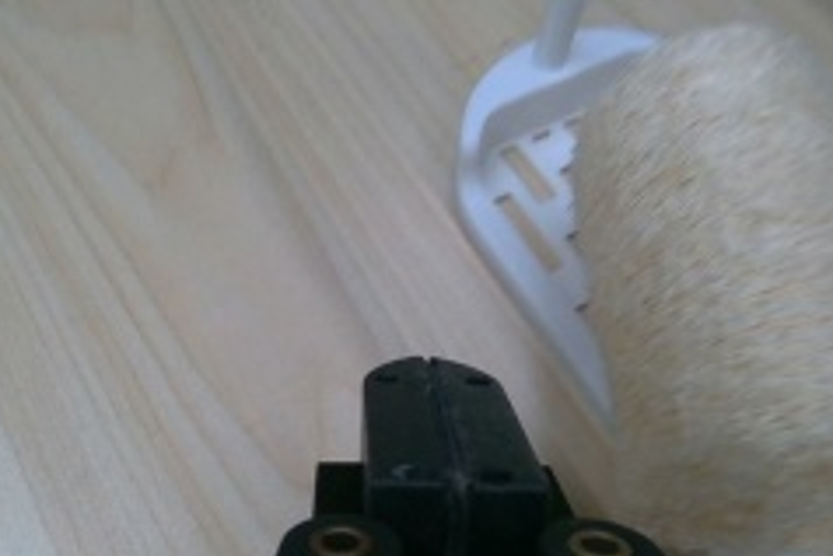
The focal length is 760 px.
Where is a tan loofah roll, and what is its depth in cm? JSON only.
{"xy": [796, 400], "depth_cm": 10.2}
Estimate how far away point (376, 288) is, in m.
0.166
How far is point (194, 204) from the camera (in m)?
0.175
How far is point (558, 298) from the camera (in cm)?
16.0
